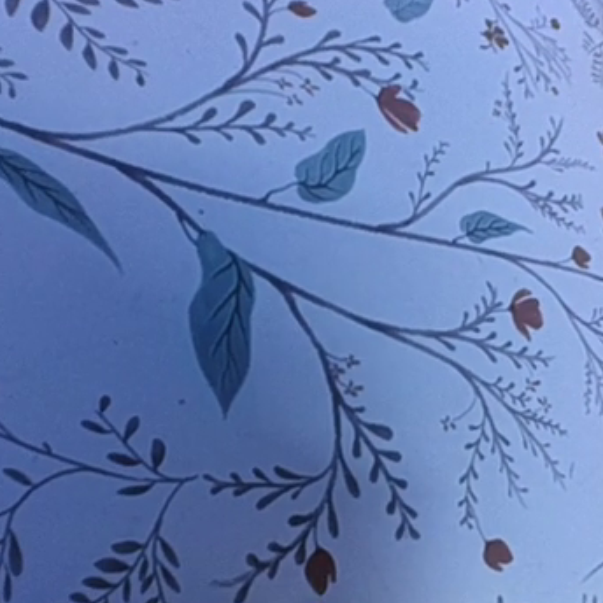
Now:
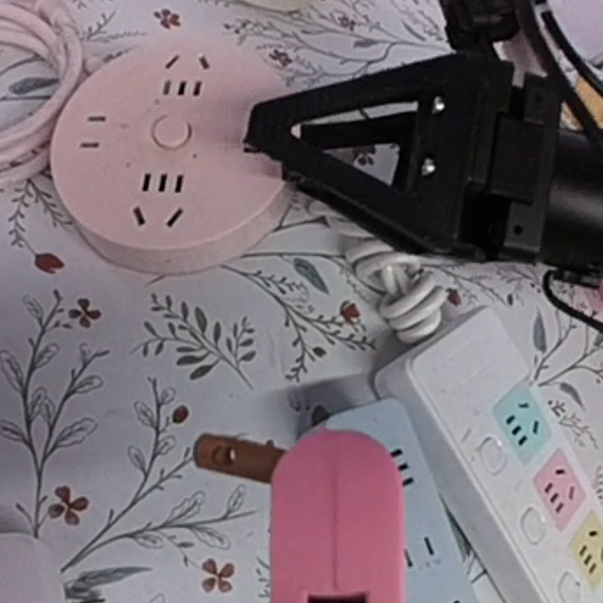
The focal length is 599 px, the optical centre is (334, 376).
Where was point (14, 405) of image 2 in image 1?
out of view
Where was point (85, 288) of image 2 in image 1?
[528, 591]
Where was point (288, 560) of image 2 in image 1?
moved
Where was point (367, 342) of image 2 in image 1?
out of view
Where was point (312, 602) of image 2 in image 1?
moved
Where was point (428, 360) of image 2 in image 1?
out of view
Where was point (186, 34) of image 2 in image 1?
out of view
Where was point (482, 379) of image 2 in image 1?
out of view
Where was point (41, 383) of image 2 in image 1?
out of view
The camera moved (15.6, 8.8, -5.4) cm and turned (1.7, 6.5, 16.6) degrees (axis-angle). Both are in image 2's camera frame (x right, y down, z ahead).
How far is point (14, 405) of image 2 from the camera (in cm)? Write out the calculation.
In image 1: out of view, so can't triangulate
Estimated depth: about 19.6 cm
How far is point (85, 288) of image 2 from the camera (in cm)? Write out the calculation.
In image 1: (528, 591)
Lens distortion: too large to triangulate
Estimated depth: about 22.5 cm
